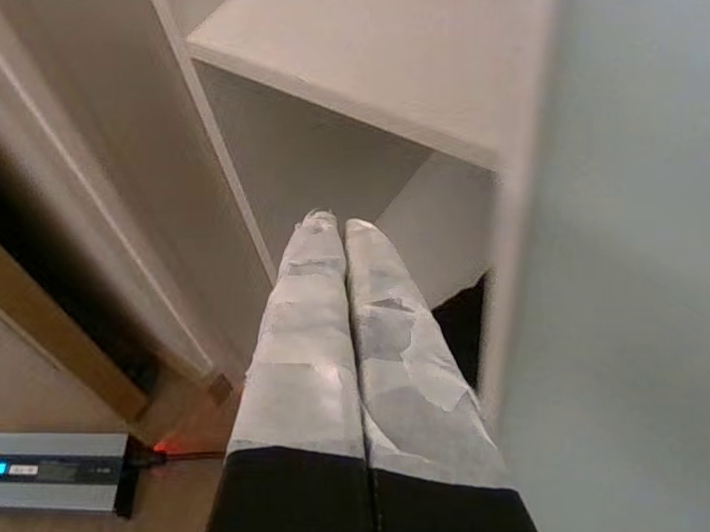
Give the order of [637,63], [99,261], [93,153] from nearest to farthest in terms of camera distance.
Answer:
[637,63] < [93,153] < [99,261]

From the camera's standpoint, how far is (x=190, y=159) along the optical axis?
0.604m

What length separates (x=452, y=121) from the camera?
393 millimetres

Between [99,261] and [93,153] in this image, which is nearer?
[93,153]

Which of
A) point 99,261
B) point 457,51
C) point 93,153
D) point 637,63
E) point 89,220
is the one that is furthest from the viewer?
point 99,261

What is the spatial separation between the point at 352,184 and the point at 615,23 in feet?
2.091

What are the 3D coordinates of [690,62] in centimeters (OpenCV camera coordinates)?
(9.9, -6.1, 20.1)

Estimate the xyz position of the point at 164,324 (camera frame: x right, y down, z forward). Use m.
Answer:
(-0.246, 0.075, 0.795)

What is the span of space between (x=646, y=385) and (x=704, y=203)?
0.419ft

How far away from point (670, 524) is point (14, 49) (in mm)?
546

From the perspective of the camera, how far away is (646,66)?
0.689 feet

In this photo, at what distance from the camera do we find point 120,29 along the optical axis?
482 mm

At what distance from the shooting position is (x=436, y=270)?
0.903 m

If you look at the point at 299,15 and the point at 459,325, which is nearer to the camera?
the point at 299,15

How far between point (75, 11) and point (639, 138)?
39.8 cm

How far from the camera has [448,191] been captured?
958 mm

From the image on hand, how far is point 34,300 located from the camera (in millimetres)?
663

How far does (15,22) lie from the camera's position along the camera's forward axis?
1.353 ft

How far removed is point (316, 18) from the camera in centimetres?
47.7

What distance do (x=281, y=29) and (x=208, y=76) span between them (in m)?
0.104

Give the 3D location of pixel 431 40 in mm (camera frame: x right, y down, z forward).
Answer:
(50, -153, 441)

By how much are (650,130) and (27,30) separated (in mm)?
400
